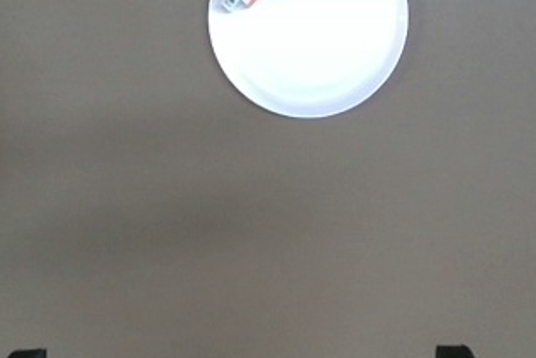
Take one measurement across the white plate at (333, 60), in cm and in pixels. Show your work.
Physical size ≈ 18.6 cm
Edge pixels: (207, 16), (407, 16)
Apparent size = 407 - 207 = 200 px
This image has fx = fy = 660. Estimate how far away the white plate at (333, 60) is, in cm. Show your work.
Distance = focal length * physical size / apparent size = 660 * 18.6 / 200 = 61.4 cm
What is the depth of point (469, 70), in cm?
62.9
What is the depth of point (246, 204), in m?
0.653
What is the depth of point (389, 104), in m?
0.635
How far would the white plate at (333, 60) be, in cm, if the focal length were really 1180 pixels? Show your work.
Distance = focal length * physical size / apparent size = 1180 * 18.6 / 200 = 109.7 cm
